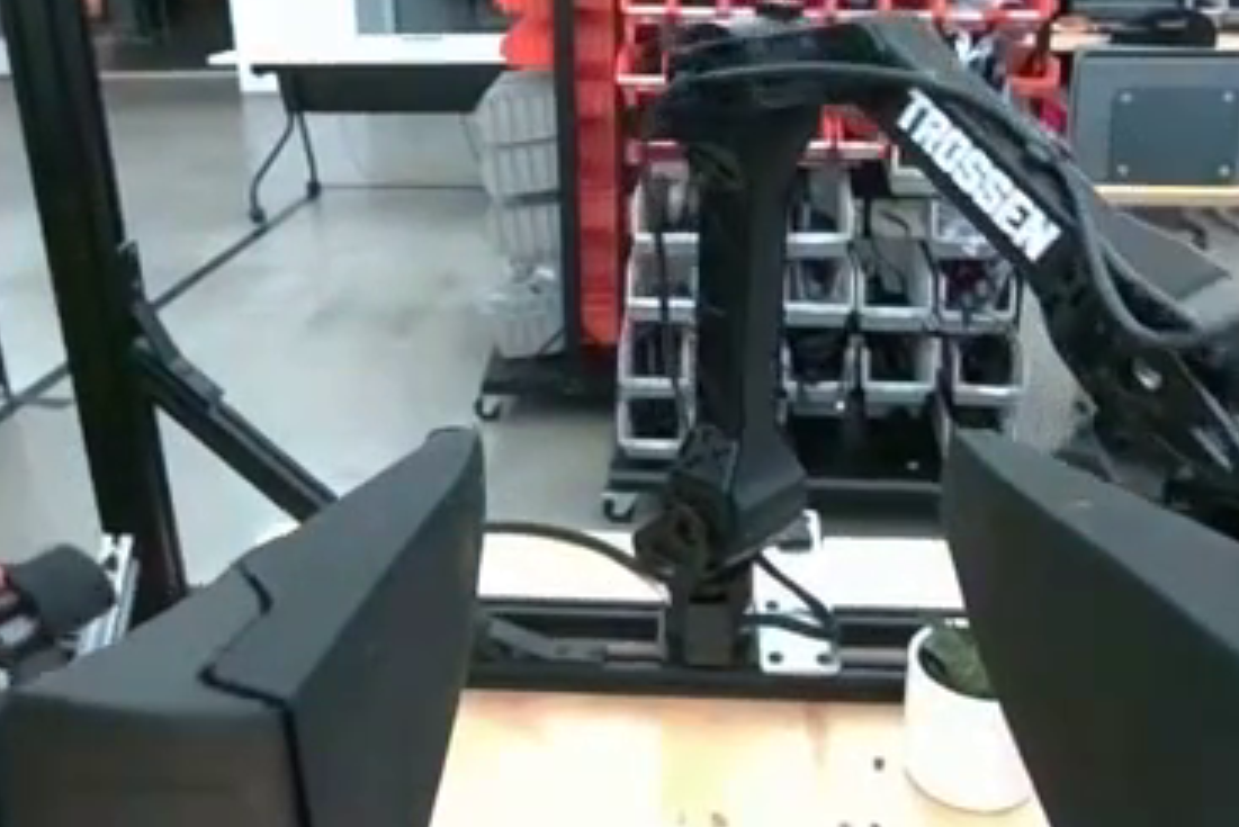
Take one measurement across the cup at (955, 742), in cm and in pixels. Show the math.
Physical span: about 9.8 cm
Endpoints: (914, 636), (982, 812)
Apparent span = sqrt((982 - 914)^2 + (812 - 636)^2) = 189 px
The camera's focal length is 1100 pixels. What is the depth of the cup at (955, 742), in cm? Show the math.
Distance = focal length * physical span / apparent span = 1100 * 9.8 / 189 = 57.0 cm
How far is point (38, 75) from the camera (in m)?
0.586
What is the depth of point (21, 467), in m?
2.683
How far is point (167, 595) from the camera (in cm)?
69.9
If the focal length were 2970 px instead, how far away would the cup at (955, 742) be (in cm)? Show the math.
Distance = focal length * physical span / apparent span = 2970 * 9.8 / 189 = 154.0 cm
